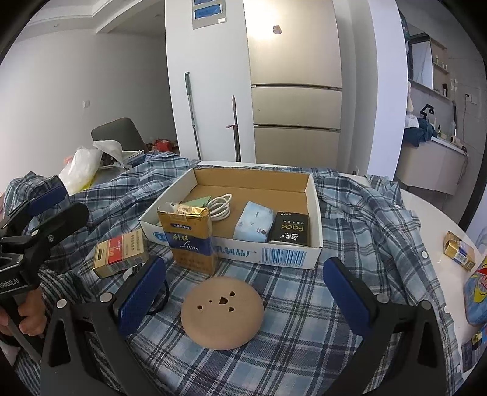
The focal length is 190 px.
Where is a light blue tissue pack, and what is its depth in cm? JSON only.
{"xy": [254, 224], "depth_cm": 23.1}
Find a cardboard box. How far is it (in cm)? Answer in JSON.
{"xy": [283, 191], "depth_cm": 35.2}
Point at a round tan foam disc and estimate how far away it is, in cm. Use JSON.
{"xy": [222, 312], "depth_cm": 15.3}
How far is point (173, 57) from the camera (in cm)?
129.9
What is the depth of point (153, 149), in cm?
260.4
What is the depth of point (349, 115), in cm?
126.3
